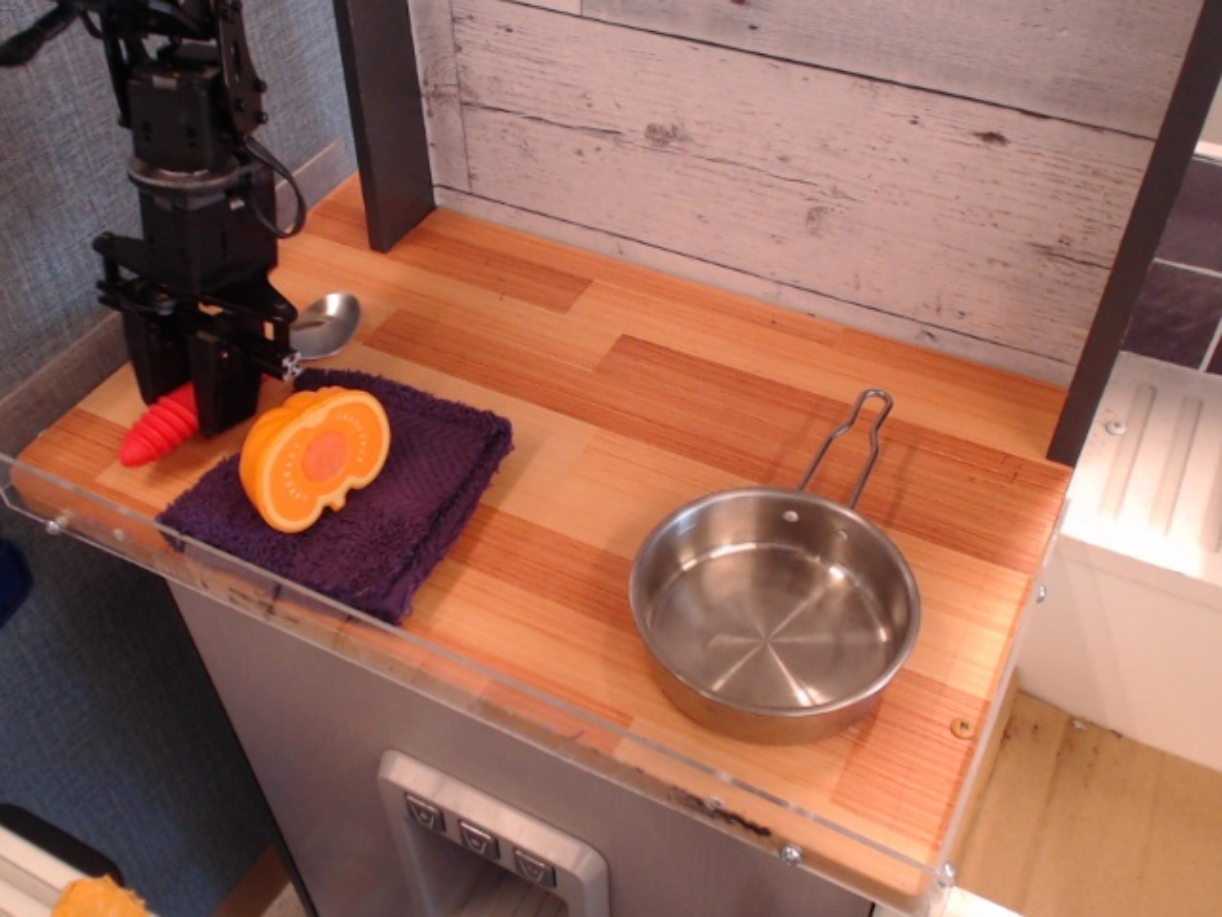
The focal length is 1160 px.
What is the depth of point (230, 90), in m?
0.42
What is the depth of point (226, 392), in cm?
46.5
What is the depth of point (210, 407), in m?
0.47
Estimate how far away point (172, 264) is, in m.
0.45
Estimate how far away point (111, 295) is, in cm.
48.5
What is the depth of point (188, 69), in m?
0.43
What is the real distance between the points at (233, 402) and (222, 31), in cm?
15.0
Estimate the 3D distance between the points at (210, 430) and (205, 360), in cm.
3.4
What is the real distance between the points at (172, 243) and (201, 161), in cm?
3.6
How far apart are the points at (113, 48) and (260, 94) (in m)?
0.06
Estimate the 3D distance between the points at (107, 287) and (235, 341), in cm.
7.2
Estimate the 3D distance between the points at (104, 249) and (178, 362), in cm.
5.4
